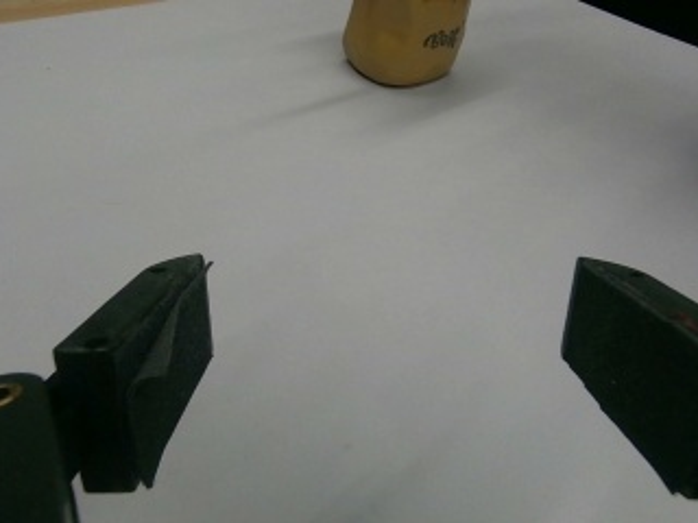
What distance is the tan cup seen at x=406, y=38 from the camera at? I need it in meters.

0.302 meters

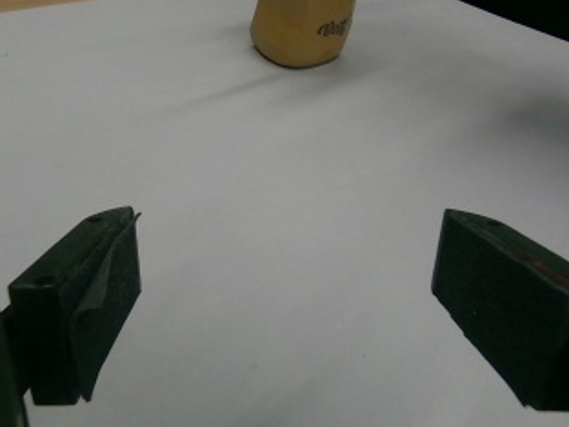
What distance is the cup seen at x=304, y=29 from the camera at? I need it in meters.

0.306 meters

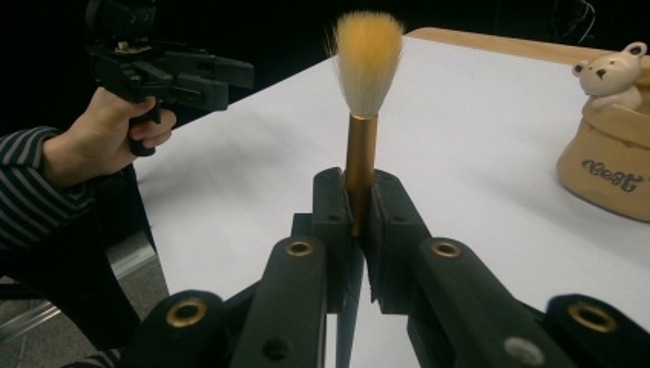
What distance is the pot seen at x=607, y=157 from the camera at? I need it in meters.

0.213 meters

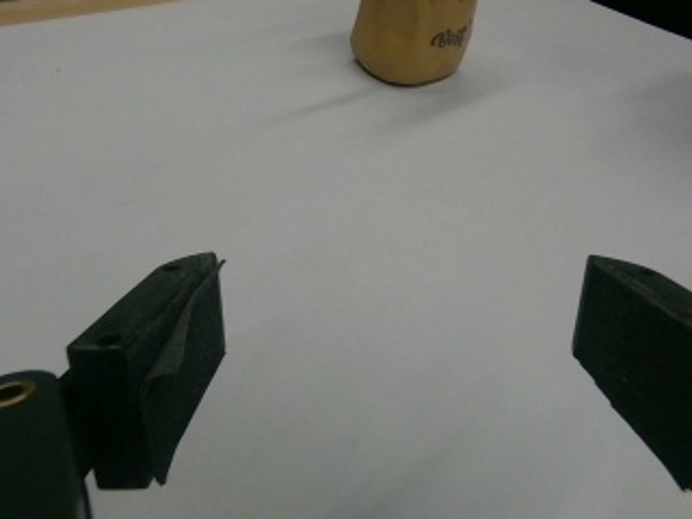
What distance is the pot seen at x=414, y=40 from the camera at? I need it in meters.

0.302 meters

